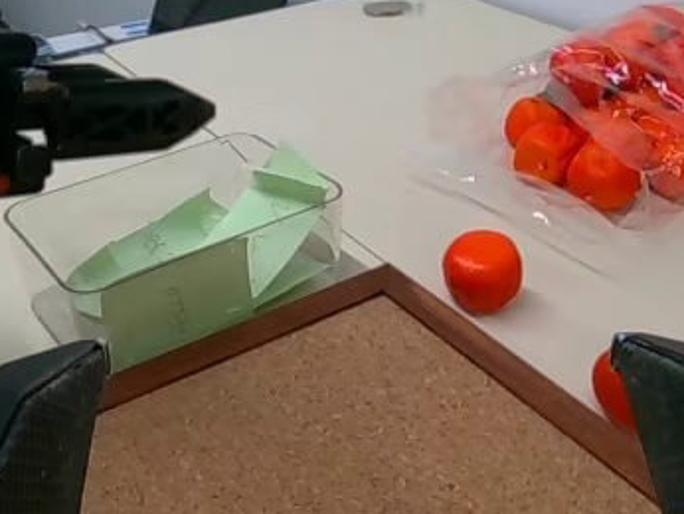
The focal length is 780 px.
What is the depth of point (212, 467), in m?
0.298
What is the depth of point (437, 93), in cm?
61.0
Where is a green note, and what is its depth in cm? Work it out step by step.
Location: (172, 303)
Opposite edges: (107, 331), (248, 274)
Size in pixels = √((248 - 107)² + (331 - 274)²) = 152 px
Actual size ≈ 7.3 cm
Depth = focal length × actual size / size in pixels = 780 × 7.3 / 152 = 37.5 cm
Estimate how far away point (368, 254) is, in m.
0.432
